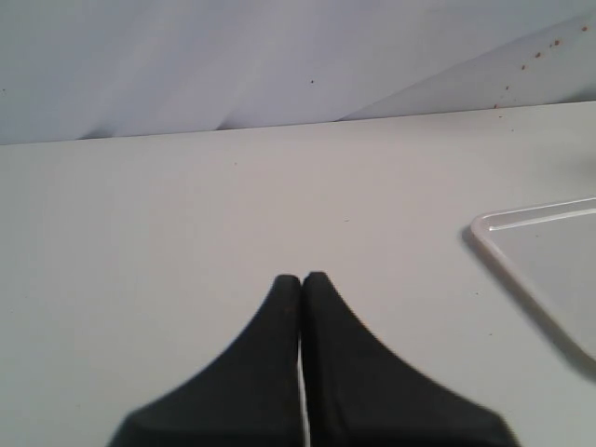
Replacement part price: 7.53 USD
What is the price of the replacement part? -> 7.53 USD
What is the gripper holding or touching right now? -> Nothing
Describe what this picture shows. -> A dark, pointed gripper is seen over a mostly bare white surface, with part of a pale, rimmed object on the right and a light grey-blue wall or panel behind.
Range to the tray at (545, 251)? -> approx. 0.421 m
How far does the tray at (545, 251) sit to either side of the jaws? -> 0.225 m to the right
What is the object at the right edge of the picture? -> It looks like a shallow, light-coloured tray with a raised rim, only partly in view.
